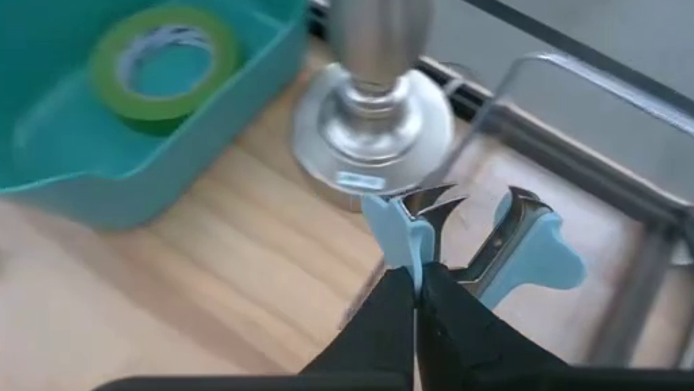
Pixel (41, 344) is at a depth of 31.5 cm.
Pixel (12, 96) lies at roughly 36.4 cm from the camera.
As far as I can tell, the blue staple remover at (535, 256) is 12.5 cm from the camera.
In terms of distance to the camera, between pixel (269, 356) and pixel (288, 173) the larger belongs to pixel (288, 173).
Ranking pixel (96, 209) and pixel (691, 118) by depth, the farther comes out as pixel (691, 118).
The segment joining pixel (96, 209) and the blue staple remover at (535, 256) has a length of 26.8 cm.
Pixel (190, 195) lies at roughly 35.8 cm from the camera.
From pixel (288, 173) to pixel (41, 344) it is 21.3 cm.
